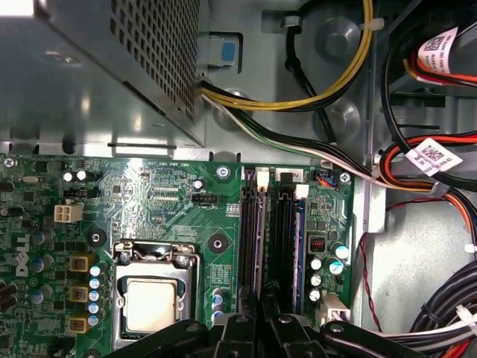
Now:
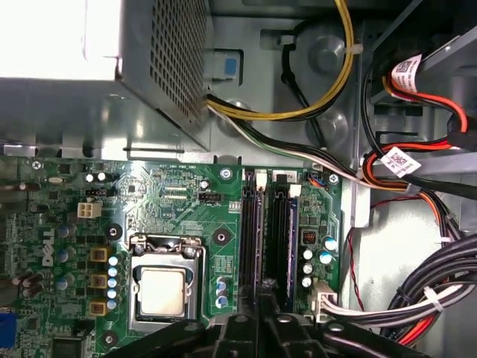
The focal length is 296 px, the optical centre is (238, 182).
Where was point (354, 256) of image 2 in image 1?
[367, 264]
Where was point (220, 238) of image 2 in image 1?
[216, 245]
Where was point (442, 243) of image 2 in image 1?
[475, 253]
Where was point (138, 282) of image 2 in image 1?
[123, 294]
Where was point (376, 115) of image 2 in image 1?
[393, 107]
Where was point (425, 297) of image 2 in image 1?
[458, 318]
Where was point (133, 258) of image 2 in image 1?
[117, 267]
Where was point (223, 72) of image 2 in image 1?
[221, 58]
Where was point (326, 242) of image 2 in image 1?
[337, 250]
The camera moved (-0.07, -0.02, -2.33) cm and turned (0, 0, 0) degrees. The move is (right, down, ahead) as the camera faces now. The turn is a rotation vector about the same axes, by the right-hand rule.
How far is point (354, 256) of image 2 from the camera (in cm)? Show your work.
Match in image 1: (367, 264)
Lens distortion: small
With the camera's turn undone = (367, 264) rotated by (0, 0, 0) degrees = (367, 264)
Parallax in x = 367 - 354 = 13 px
Pixels from centre = 367 - 238 = 129 px
Depth = (focal length * move right - pixels from centre * move ahead) / parallax = (296 * (-0.07) - 129 * (-2.33)) / 13 = (-20.72 - (-300.57)) / 13 = 279.85 / 13 = 21.5 cm
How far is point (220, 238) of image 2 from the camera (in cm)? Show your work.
Match in image 1: (216, 245)
Lens distortion: small
With the camera's turn undone = (216, 245) rotated by (0, 0, 0) degrees = (216, 245)
Parallax in y = 245 - 238 = 7 px, too small to triangulate
Depth by eye ~ 20.1 cm
